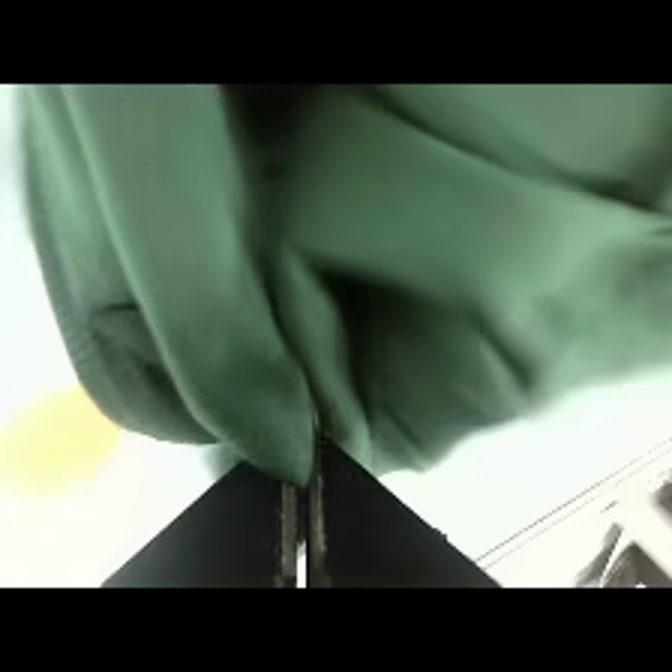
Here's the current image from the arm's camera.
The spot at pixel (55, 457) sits 0.207 metres from the camera.
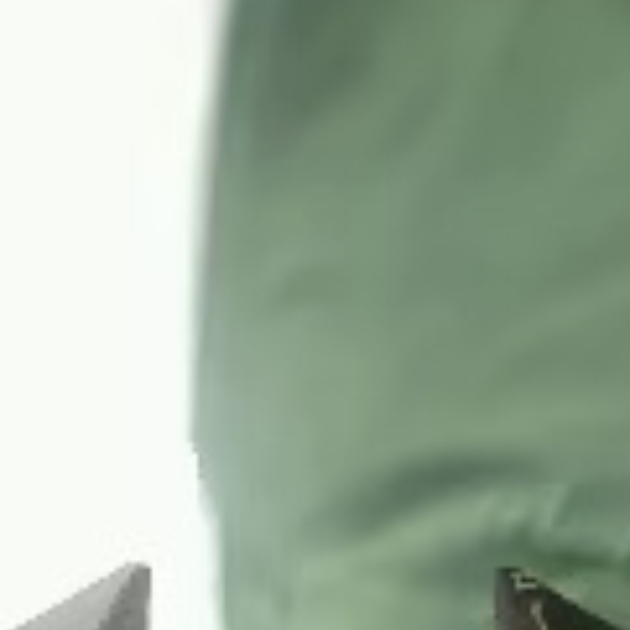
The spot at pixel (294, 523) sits 0.294 metres from the camera.
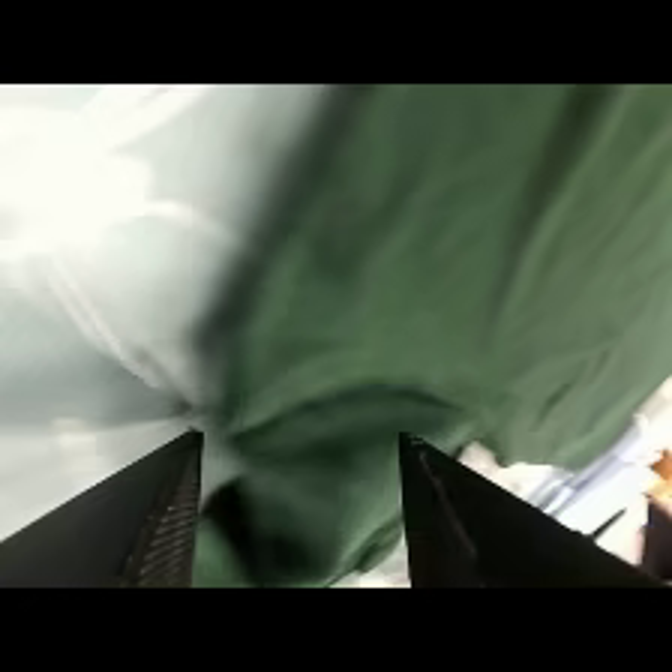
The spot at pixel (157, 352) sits 0.148 metres from the camera.
